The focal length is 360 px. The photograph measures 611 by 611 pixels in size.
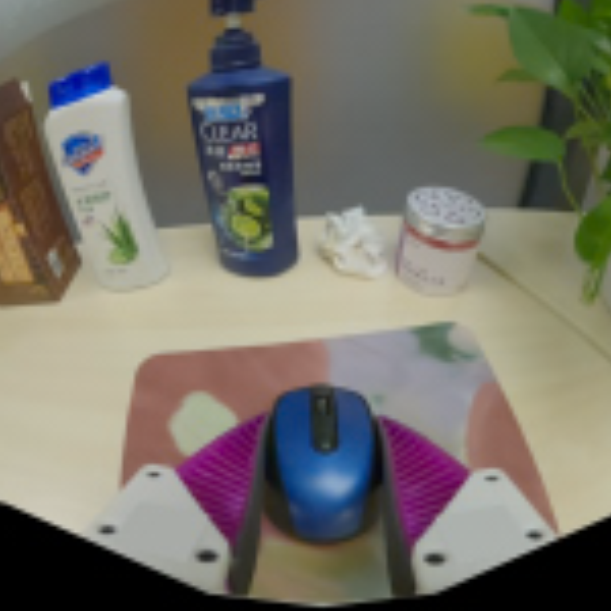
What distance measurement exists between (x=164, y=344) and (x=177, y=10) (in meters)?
0.37

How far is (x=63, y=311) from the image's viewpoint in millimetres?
290

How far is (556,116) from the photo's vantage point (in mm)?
358

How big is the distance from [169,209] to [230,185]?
0.26 meters

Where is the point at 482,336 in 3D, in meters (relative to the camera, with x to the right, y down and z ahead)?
(0.138, 0.026, 0.255)

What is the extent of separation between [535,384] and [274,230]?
0.24 meters

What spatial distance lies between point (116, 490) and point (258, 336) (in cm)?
15.5

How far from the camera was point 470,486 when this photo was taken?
0.09m

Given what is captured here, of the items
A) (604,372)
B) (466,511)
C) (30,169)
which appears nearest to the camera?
(466,511)

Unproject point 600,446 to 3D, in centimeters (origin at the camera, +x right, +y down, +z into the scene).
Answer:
(20.9, 10.7, 17.1)

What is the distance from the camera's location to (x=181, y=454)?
0.20 m

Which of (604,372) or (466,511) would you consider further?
(604,372)

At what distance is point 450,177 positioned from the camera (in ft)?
1.49

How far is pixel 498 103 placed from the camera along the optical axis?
0.37 m

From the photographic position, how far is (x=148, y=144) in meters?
0.40

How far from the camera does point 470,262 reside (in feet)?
0.89

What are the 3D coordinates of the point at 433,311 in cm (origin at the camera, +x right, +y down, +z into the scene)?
(10.4, 0.6, 27.7)

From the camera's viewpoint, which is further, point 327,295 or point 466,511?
point 327,295

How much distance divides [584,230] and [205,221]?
45.8 centimetres

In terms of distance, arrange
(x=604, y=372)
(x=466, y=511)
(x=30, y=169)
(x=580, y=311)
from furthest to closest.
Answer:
1. (x=580, y=311)
2. (x=30, y=169)
3. (x=604, y=372)
4. (x=466, y=511)

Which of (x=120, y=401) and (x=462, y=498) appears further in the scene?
(x=120, y=401)

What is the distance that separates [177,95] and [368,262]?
0.31 metres

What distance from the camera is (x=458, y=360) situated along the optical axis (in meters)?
0.24
